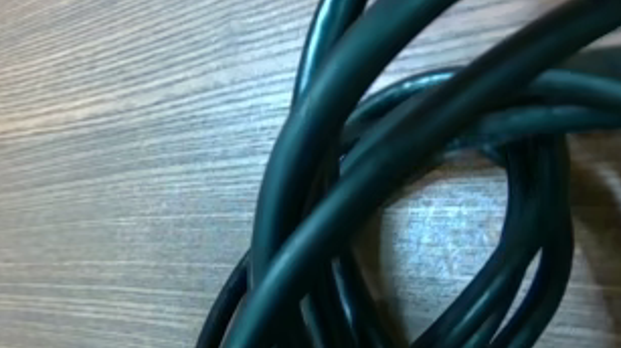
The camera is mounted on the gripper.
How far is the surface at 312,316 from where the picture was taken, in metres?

~0.093 m.

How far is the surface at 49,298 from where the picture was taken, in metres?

~0.240 m.

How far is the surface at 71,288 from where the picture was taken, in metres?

~0.232 m.

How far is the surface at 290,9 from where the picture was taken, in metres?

~0.193 m.

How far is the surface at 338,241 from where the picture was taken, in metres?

~0.075 m.

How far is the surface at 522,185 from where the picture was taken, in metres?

~0.119 m.

